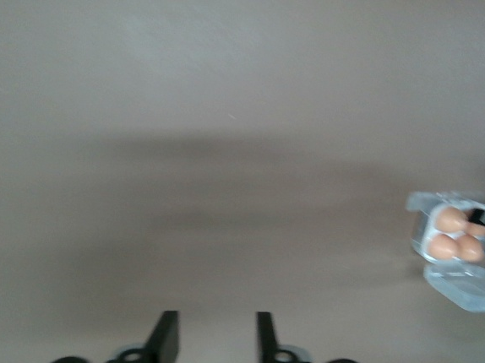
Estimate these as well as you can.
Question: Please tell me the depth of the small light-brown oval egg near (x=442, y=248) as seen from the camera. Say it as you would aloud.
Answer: Fifty centimetres.

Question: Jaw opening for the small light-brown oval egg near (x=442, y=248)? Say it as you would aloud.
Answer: Four centimetres.

